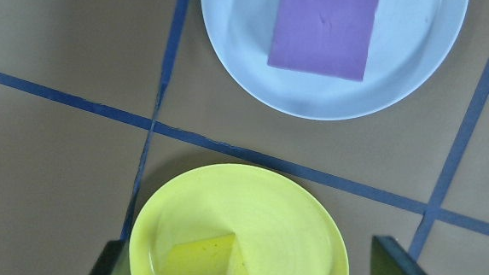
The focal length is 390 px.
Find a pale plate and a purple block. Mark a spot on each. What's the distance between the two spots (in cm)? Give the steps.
Pale plate: pixel (241, 2), depth ≈ 31.1 cm
Purple block: pixel (325, 23), depth ≈ 28.4 cm
Difference in the image plane ≈ 6.3 cm
Depth difference = 31.1 - 28.4 = 2.7 cm
Straight-line distance = √(difference in the image plane² + depth difference²) = √(6.3² + 2.7²) = 6.9 cm
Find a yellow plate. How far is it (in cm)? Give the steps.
Location: (285, 216)
Edges: (130, 236), (341, 236)
Size in the image = 341 - 130 = 211 px
Physical size ≈ 18.2 cm
Depth = focal length · physical size / size in the image = 390 · 18.2 / 211 = 33.6 cm
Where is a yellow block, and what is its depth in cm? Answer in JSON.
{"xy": [199, 272], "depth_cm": 31.3}
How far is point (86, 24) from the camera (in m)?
0.339
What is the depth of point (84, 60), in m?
0.345
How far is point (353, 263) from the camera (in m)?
0.342
